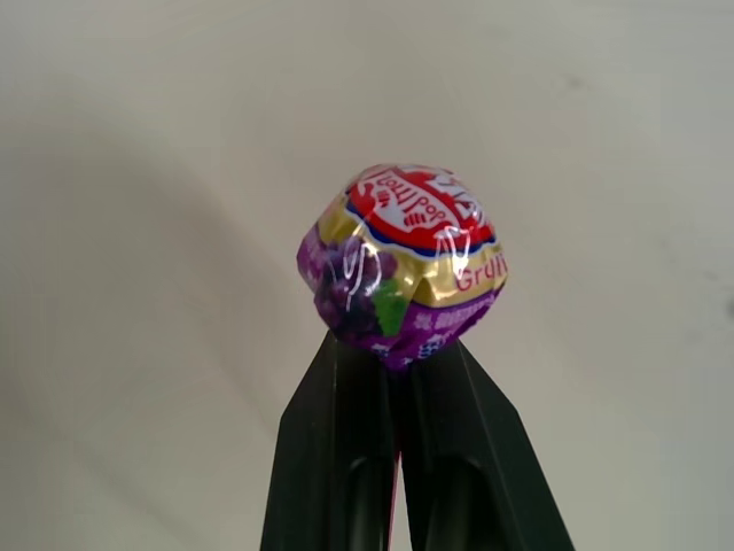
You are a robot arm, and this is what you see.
Question: Tell me how far into the scene the purple lollipop at (401, 268) sits, measured from the camera. Answer in a sentence.
Answer: From the viewpoint of this photo, the purple lollipop at (401, 268) is 64 millimeters away.

Question: Range to pixel (447, 183)? Answer in a sentence.
Answer: The distance between the camera and pixel (447, 183) comes out to 71 millimeters.

Question: Give an estimate of the distance between the purple lollipop at (401, 268) and pixel (435, 342). Answer in a sentence.
Answer: The purple lollipop at (401, 268) and pixel (435, 342) sit about 13 millimeters from each other.

Question: How far does pixel (435, 342) lie from the point of view of this shot? Answer in a sentence.
Answer: Pixel (435, 342) lies at roughly 67 millimeters from the camera.

Question: What depth would a depth sensor at the camera report for pixel (459, 287)? Answer in a sentence.
Answer: Along the camera's viewing axis, pixel (459, 287) is 65 millimeters out.

Question: How much distance separates the camera from pixel (298, 439)? Answer in a sentence.
Answer: Seen from the camera, pixel (298, 439) lies at a depth of 62 millimeters.

Question: Are the camera and pixel (319, 247) less than 50 millimeters apart? (Y/N)
Answer: N

